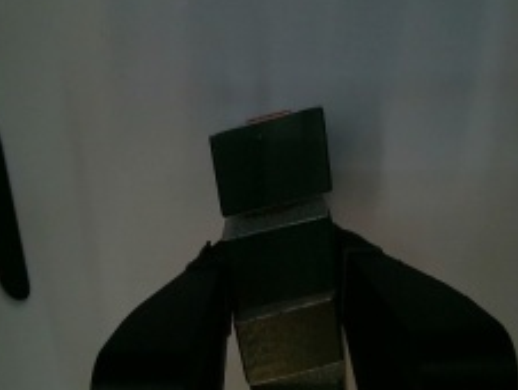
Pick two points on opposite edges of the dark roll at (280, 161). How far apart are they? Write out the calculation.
Physical size ~ 3.3 cm
Endpoints: (216, 176), (325, 151)
Size in the image = sqrt((325 - 216)**2 + (176 - 151)**2) = 112 px
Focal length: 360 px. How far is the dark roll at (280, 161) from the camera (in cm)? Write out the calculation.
Distance from the camera = focal length * physical size / size in the image = 360 * 3.3 / 112 = 10.6 cm
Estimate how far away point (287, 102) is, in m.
0.148
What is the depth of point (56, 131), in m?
0.168
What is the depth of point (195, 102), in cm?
15.4
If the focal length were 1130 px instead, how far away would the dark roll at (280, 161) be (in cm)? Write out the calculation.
Distance from the camera = focal length * physical size / size in the image = 1130 * 3.3 / 112 = 33.3 cm
